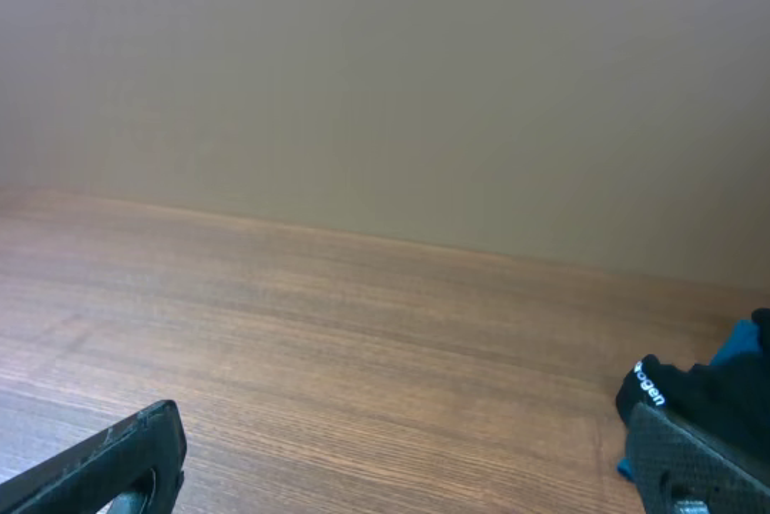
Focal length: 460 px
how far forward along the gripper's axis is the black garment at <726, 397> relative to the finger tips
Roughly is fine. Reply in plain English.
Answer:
211 mm ahead.
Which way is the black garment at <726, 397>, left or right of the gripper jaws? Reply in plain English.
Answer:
Looks like right.
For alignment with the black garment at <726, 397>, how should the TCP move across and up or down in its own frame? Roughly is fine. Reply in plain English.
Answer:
It's 242 mm to the right and 180 mm down.
